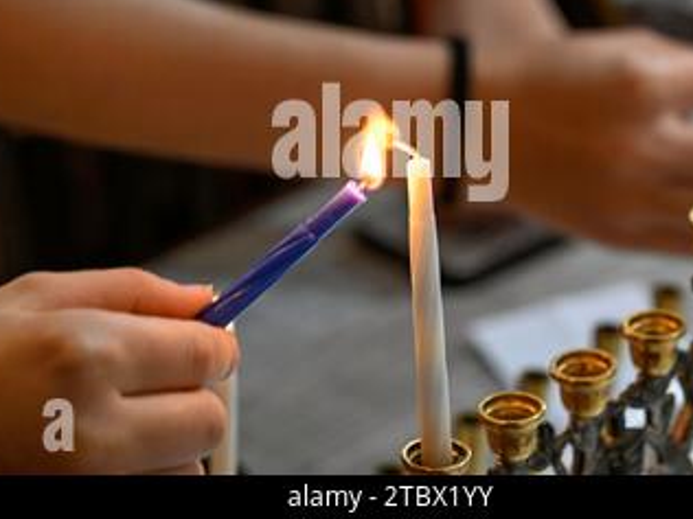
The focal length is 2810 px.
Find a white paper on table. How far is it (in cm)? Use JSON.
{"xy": [555, 333], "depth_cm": 117.3}
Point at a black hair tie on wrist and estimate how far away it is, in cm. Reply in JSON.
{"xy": [459, 99], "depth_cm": 116.7}
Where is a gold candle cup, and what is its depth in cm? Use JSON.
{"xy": [584, 379], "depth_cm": 82.0}
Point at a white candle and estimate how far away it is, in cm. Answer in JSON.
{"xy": [428, 318], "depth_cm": 76.8}
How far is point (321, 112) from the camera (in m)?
1.162
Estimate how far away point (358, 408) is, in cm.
113.9
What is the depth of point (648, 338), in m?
0.848
